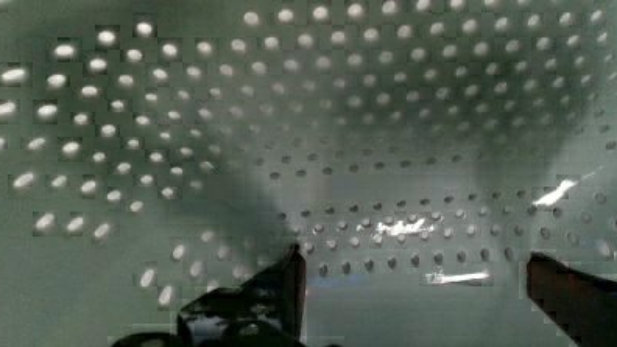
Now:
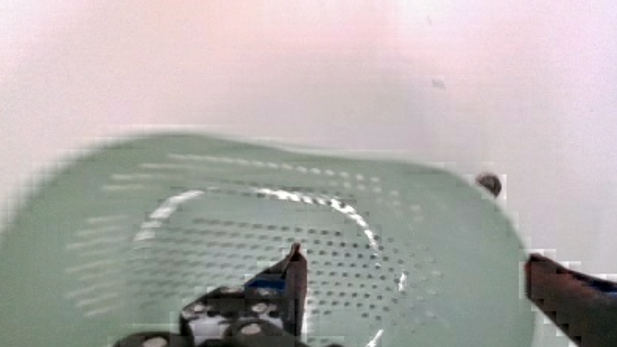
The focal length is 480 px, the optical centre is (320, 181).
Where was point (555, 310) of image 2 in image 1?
on the gripper
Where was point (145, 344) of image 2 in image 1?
on the gripper
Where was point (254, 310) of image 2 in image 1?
on the gripper
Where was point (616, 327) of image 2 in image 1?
on the gripper
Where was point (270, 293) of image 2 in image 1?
on the gripper
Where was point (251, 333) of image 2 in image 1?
on the gripper
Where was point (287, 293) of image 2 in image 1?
on the gripper
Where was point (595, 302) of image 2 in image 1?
on the gripper
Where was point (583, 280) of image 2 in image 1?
on the gripper
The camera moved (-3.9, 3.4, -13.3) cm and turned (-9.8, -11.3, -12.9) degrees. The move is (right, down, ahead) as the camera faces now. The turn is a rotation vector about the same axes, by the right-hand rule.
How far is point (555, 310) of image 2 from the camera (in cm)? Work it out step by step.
Match in image 1: it moves with the camera, so can't triangulate
Depth ~ 15.2 cm
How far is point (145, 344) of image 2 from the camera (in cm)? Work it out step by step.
Match in image 1: it moves with the camera, so can't triangulate
Depth ~ 9.7 cm
